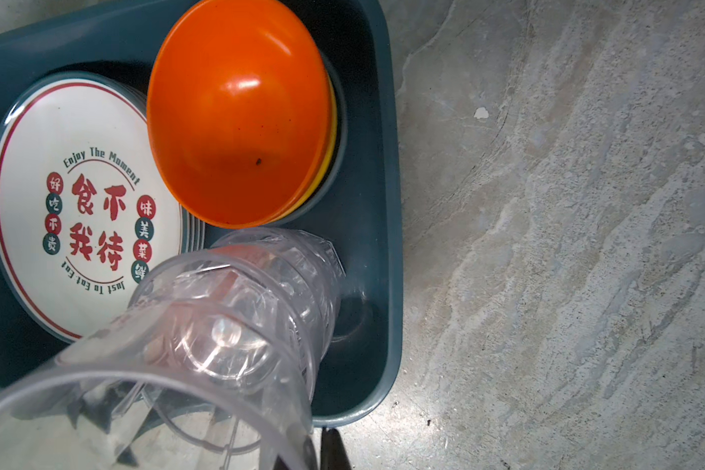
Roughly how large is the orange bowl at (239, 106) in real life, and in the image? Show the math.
Real size ≈ 11.5 cm
Edge pixels: (197, 3), (282, 219)
Size in the image = √((282 − 197)² + (219 − 3)²) = 232 px
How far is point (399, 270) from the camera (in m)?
0.182
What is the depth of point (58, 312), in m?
0.290
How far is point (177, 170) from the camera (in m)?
0.205
